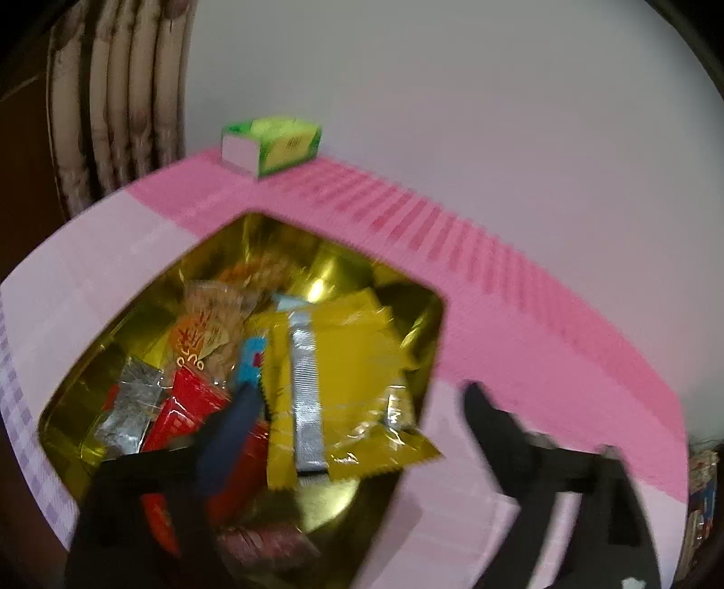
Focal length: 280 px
[INFO] the spot at (292, 419) depth: 11 centimeters
[INFO] the spot at (431, 533) distance from viewpoint: 13 centimeters
[INFO] sensor-to-spot at (372, 119) distance: 38 centimeters
